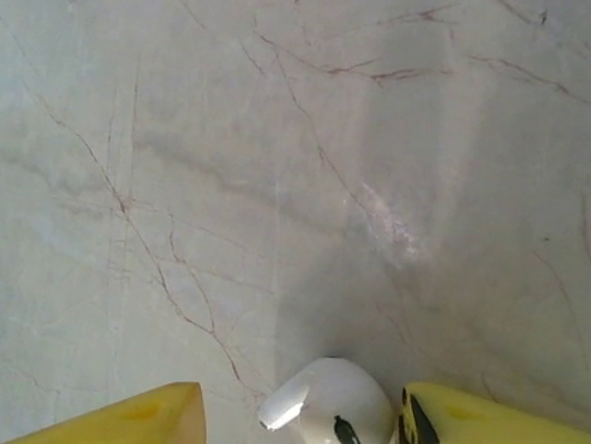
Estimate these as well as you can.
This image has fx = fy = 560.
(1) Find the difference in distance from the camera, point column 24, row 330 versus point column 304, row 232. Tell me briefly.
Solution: by 8.2 centimetres
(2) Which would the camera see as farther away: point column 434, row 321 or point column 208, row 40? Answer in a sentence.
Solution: Point column 208, row 40 is the farther one.
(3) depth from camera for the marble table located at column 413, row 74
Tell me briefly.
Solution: About 8.6 centimetres.
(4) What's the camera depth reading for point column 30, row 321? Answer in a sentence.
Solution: It's about 18.2 centimetres away.
